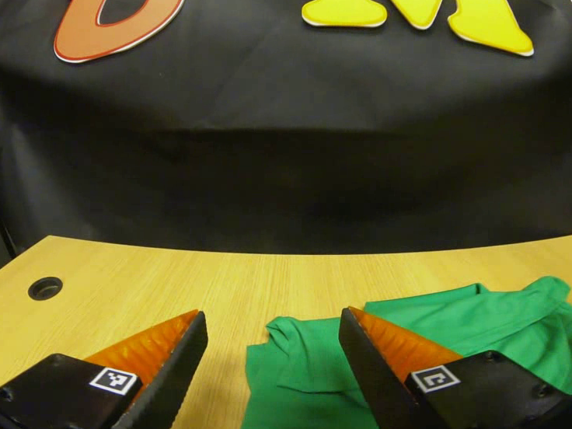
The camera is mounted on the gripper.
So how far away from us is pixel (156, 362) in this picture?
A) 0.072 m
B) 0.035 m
A
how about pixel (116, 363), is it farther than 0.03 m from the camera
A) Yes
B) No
A
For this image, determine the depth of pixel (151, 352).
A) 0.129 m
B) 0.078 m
B
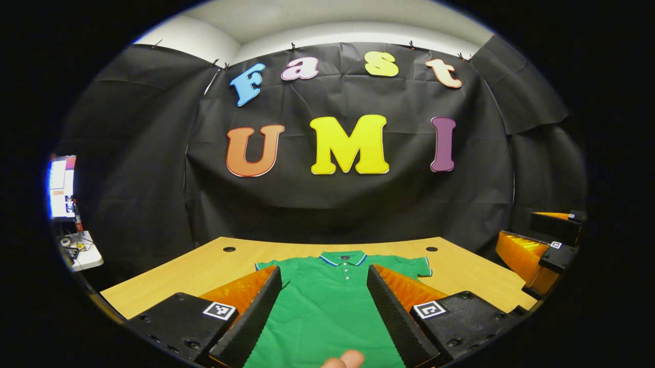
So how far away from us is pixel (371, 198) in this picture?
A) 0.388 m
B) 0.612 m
B
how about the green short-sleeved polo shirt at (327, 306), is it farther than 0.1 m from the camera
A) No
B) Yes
B
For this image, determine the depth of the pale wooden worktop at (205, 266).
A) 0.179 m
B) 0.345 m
B
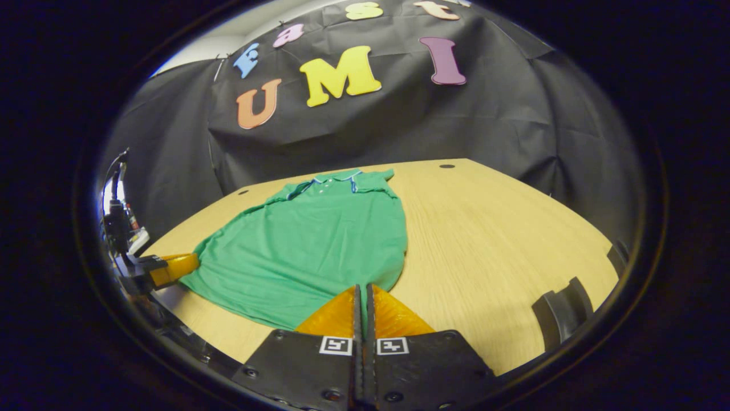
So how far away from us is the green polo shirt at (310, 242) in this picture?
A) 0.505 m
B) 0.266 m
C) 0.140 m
B
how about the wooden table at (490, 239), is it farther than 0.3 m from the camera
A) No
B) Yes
A
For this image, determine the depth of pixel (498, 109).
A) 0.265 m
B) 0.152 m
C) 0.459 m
C
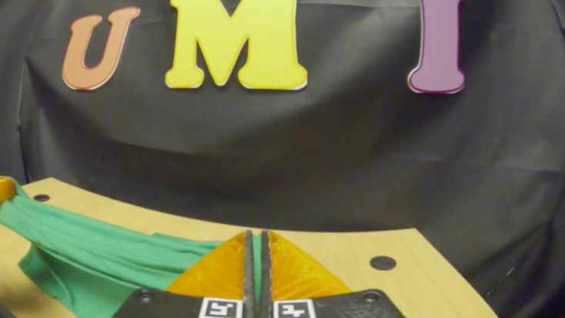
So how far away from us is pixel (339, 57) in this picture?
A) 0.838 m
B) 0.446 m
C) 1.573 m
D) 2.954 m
B
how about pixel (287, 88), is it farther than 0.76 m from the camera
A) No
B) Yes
A
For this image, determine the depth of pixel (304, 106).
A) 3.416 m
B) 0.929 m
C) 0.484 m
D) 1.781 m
C
